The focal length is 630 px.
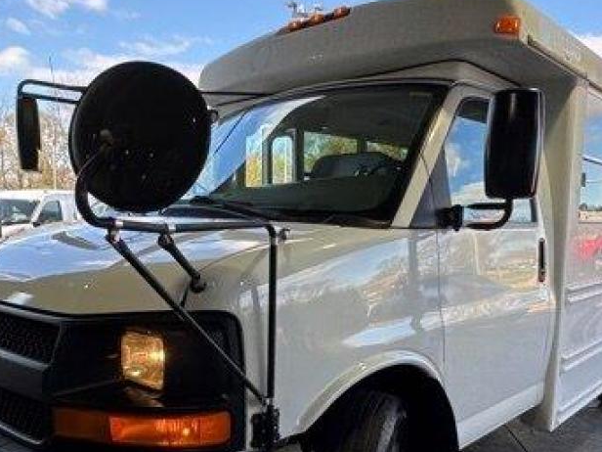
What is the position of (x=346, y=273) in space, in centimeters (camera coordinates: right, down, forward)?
(16, 18, 218)

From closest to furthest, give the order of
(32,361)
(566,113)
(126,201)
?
(126,201) < (32,361) < (566,113)

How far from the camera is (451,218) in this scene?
2653 millimetres

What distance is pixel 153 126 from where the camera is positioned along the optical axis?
168 centimetres

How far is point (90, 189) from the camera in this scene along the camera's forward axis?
1.52 meters

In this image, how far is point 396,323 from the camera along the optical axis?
2407 millimetres

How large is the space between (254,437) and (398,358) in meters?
0.74

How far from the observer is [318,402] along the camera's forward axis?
2.09 m

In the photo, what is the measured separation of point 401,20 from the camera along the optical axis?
2902 millimetres

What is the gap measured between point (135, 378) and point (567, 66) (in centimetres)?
259

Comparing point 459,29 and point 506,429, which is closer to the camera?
point 459,29

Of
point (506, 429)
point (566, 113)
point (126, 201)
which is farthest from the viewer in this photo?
point (506, 429)

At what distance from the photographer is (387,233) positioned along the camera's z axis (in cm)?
240

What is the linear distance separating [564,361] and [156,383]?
9.08ft

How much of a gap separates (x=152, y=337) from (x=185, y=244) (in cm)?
38

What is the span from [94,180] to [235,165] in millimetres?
1684

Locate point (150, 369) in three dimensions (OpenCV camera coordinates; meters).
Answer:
(-0.44, 0.43, 1.84)

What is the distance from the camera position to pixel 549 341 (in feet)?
11.7

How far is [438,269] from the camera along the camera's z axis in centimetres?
263

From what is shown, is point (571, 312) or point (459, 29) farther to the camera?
point (571, 312)

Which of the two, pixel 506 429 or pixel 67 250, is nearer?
pixel 67 250

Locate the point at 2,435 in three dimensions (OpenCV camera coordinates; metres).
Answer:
(-1.03, 0.74, 2.15)

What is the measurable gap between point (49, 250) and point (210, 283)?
0.88 meters
